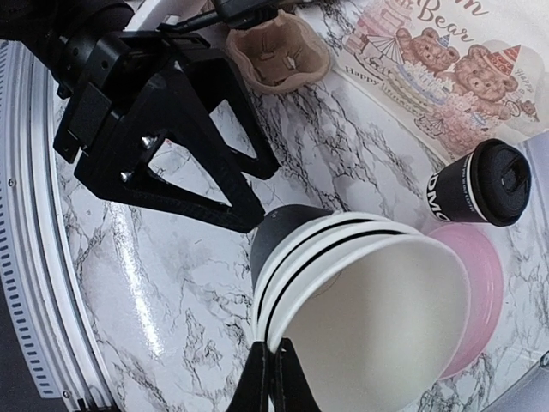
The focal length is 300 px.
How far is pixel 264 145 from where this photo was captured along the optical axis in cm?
18.3

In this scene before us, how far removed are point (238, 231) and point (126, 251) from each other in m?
0.206

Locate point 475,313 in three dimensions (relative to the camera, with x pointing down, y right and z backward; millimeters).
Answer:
(150, 285, -317)

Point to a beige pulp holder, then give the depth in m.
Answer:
[280, 51], 0.336 m

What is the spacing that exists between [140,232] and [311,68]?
0.860ft

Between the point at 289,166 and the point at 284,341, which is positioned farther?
the point at 289,166

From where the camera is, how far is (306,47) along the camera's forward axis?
0.999ft

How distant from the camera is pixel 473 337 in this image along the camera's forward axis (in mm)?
306

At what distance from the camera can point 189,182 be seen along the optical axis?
1.003 feet

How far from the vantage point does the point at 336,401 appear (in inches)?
4.16

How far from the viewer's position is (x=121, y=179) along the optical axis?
0.117 meters

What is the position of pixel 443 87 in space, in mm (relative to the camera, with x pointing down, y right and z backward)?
(-119, 179, -248)

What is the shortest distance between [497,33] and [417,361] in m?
0.242

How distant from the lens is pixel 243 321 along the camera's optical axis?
11.58 inches

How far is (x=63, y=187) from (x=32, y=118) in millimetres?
120

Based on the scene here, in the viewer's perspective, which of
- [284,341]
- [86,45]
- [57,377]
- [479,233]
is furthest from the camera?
[479,233]

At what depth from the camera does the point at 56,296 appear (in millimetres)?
273

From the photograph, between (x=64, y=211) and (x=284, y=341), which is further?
(x=64, y=211)
